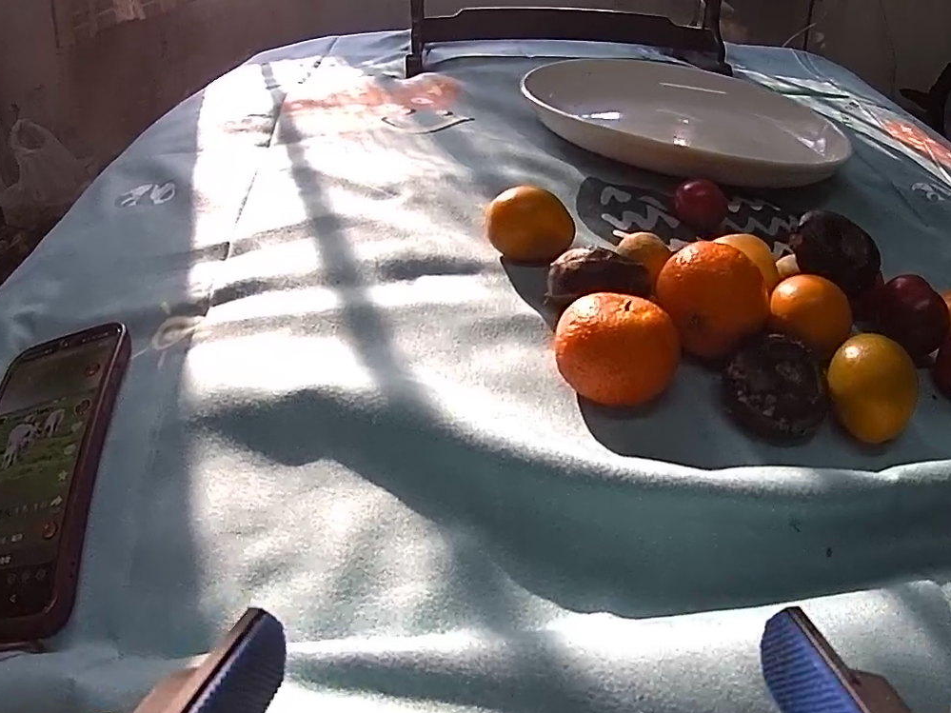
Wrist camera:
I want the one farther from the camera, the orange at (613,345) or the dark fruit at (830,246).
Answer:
The dark fruit, I'd say.
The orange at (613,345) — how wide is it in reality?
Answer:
Something like 4.5 cm.
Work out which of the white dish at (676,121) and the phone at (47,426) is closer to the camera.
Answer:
The phone.
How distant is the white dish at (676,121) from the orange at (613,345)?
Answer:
Just about 33.3 cm.
